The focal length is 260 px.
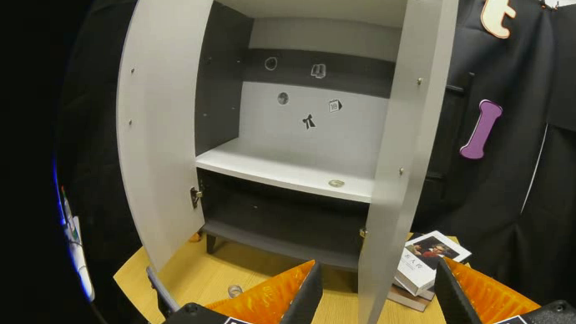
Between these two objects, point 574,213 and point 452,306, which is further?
point 574,213

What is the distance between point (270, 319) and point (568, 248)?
1.163 m

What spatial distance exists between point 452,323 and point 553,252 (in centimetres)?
112.9

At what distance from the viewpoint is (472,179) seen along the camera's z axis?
2.886 feet

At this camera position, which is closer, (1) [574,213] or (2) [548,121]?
(1) [574,213]

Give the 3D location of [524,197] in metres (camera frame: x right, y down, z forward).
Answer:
(1.095, 0.180, 0.786)

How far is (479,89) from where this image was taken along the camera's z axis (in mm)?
748

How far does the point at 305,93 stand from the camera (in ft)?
2.390

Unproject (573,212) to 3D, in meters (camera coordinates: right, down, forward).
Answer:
(1.063, 0.210, 0.455)

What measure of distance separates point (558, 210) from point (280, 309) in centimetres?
117.7

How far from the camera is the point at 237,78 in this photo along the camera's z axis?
2.435 ft

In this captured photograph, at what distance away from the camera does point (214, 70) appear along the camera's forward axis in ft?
2.046

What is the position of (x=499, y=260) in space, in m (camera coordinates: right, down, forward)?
(1.094, 0.619, 0.896)

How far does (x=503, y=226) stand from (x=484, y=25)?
112.1 centimetres

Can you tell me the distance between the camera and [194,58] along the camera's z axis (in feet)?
1.720

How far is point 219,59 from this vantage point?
0.621 meters

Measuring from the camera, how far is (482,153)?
2.712 ft

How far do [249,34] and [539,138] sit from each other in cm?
127.3

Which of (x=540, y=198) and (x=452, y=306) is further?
(x=540, y=198)

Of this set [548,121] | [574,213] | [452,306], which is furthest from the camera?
[548,121]

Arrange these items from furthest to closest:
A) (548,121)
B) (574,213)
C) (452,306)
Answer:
(548,121) → (574,213) → (452,306)

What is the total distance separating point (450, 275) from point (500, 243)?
4.379ft

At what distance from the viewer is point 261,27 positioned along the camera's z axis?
0.688 m
